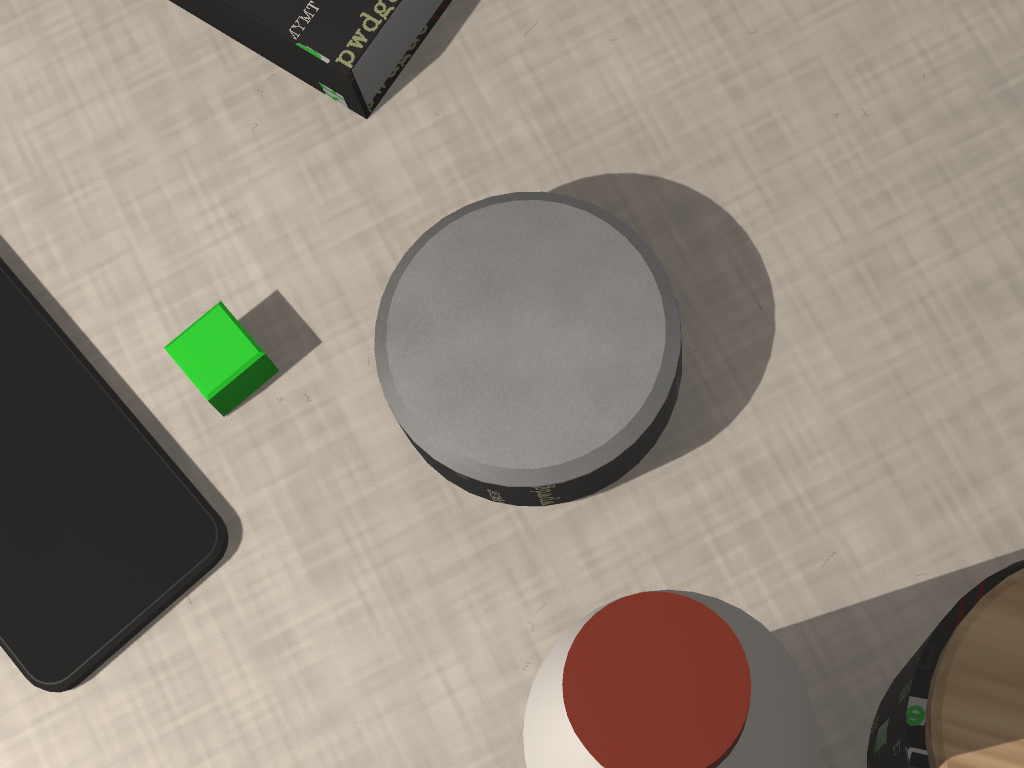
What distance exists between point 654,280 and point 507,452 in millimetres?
62

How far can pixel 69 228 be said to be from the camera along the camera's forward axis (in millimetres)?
590

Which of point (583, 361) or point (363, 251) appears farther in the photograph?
point (363, 251)

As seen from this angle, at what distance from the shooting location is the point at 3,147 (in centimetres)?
60.0

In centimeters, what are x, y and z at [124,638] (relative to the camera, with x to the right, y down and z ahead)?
(-11.0, 7.2, 54.9)

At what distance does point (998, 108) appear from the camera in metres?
0.571

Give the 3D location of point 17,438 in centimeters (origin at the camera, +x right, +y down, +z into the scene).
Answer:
(-14.4, 1.6, 56.6)

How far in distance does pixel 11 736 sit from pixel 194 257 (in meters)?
0.150

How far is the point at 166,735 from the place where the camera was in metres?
0.547

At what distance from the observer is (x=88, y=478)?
56.0cm

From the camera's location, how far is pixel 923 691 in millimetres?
413

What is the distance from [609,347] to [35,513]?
6.84 inches

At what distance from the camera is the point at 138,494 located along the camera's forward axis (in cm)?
55.8

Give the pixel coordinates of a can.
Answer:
(530, 348)

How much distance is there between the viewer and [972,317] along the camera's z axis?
21.86 inches

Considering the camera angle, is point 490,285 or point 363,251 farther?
point 363,251

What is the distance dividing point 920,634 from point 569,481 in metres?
0.106

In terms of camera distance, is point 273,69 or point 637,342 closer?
point 637,342
